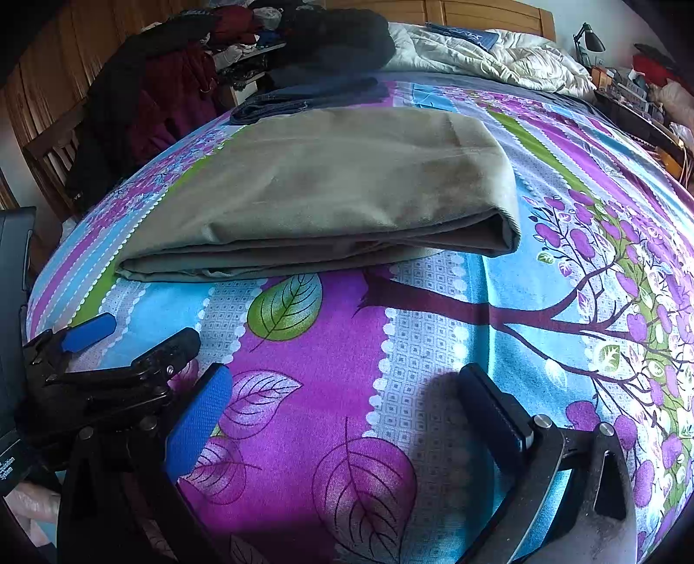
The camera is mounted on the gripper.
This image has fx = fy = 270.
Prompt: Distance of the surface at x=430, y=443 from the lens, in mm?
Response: About 92 mm.

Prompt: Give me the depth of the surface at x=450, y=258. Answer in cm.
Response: About 15.3 cm.

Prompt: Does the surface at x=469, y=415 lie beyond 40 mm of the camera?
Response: Yes.

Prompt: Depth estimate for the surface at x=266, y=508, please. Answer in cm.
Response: About 7.8 cm.

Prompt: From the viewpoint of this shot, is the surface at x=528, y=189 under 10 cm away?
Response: No.

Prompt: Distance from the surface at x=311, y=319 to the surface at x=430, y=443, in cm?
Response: About 8.6 cm.

